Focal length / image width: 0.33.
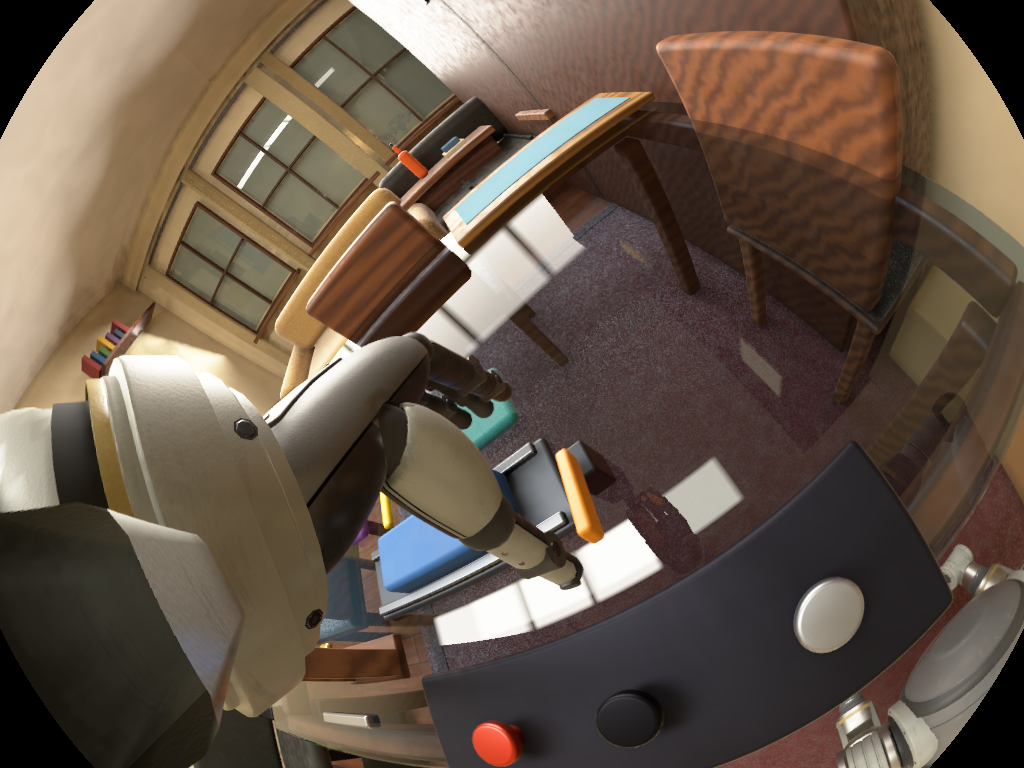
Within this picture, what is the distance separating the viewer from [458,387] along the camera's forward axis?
5.69 inches

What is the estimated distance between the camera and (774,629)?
0.131 metres

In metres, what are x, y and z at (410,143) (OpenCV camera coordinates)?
(-0.931, -2.207, 2.503)

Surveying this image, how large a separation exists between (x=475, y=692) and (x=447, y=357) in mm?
313

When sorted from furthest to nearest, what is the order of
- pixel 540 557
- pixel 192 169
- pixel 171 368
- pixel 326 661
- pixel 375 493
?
pixel 192 169, pixel 326 661, pixel 540 557, pixel 375 493, pixel 171 368

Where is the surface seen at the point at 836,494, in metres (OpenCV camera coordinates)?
(0.214, 0.073, 0.144)

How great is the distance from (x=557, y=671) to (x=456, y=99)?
357.2 centimetres

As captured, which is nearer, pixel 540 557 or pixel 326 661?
pixel 540 557

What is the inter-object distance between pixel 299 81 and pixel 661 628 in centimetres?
374.6

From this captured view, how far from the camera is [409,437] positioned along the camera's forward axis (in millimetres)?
74

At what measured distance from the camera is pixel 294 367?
87.06 inches

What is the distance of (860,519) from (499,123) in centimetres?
268.3

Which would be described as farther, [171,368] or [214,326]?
[214,326]

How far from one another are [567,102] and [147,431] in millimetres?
1554

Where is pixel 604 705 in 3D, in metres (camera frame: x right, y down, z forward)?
(0.060, 0.209, 0.147)

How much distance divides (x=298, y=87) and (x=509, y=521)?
362.3 centimetres

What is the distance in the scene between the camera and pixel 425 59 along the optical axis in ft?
5.569

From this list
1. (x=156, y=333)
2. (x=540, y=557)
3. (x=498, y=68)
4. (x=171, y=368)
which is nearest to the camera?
(x=171, y=368)

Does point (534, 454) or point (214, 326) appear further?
point (214, 326)

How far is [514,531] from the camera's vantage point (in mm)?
94

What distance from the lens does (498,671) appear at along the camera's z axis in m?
0.228

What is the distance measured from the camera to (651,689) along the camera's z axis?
0.157m

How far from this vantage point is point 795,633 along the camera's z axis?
0.356ft
